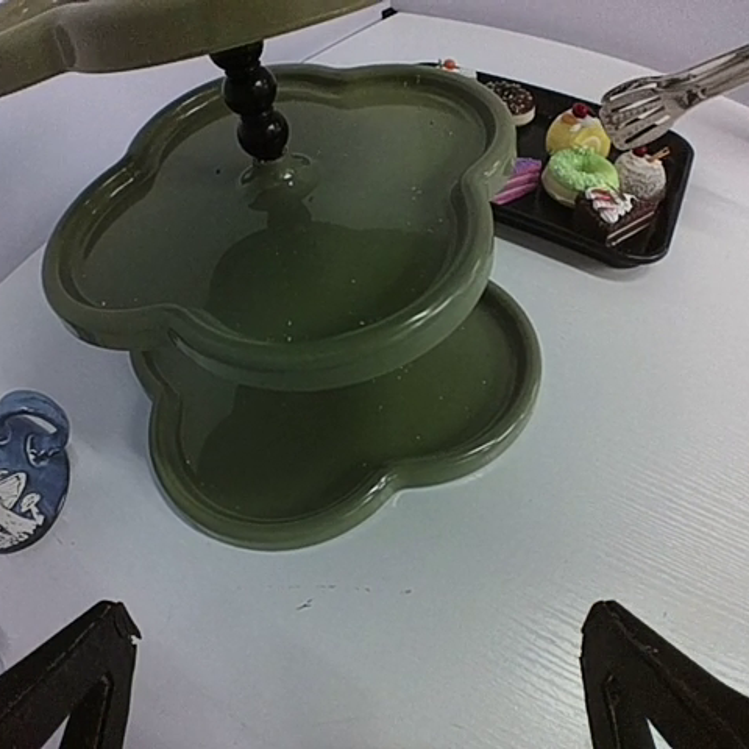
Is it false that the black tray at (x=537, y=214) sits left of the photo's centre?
yes
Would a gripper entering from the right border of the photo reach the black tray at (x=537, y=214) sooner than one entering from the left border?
yes
